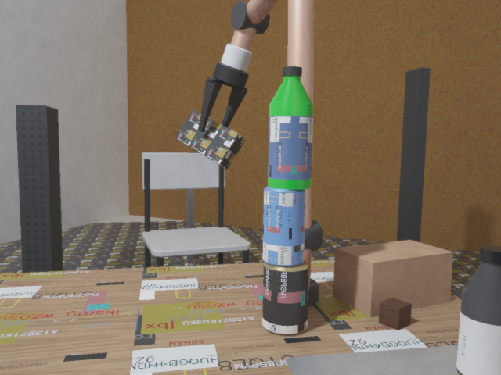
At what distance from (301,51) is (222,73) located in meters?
0.279

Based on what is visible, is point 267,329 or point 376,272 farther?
point 376,272

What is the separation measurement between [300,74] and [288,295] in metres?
0.342

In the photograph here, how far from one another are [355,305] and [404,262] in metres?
0.119

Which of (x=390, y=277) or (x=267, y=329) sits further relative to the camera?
(x=390, y=277)

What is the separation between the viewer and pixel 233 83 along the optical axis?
1012 millimetres

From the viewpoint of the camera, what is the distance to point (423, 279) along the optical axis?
809 millimetres

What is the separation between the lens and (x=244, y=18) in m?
0.969

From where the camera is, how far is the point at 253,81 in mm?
4430

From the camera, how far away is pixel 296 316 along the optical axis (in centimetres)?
68.4

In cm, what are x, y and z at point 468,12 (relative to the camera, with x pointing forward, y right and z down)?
(359.8, 179.5, -144.7)

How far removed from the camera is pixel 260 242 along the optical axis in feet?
12.925

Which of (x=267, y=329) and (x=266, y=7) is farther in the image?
(x=266, y=7)

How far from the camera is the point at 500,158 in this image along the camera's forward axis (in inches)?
141.80

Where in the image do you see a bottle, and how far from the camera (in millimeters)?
(290,134), 656 millimeters

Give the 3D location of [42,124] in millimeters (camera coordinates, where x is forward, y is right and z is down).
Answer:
(1793, -853, -259)

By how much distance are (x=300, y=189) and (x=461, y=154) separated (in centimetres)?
351.2

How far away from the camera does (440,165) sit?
379.2 centimetres

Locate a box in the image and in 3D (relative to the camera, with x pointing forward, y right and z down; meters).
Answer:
(210, 140), at (1.059, -0.096, -0.115)
